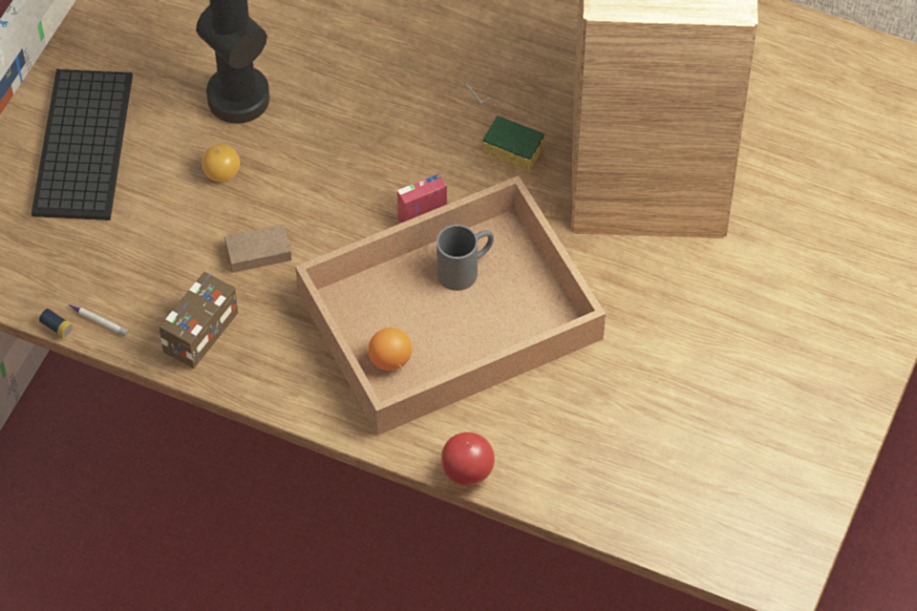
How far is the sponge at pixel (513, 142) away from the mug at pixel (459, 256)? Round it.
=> The distance is about 0.2m.
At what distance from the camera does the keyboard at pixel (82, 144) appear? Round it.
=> Its depth is about 4.6m.
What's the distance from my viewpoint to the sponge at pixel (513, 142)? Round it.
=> The depth is 4.6m.
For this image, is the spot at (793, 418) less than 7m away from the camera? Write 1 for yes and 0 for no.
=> 1
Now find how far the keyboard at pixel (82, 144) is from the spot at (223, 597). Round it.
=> Just about 0.9m.
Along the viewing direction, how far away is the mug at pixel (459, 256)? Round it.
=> Approximately 4.5m.
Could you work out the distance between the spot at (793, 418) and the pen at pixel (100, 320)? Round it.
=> I get 1.1m.
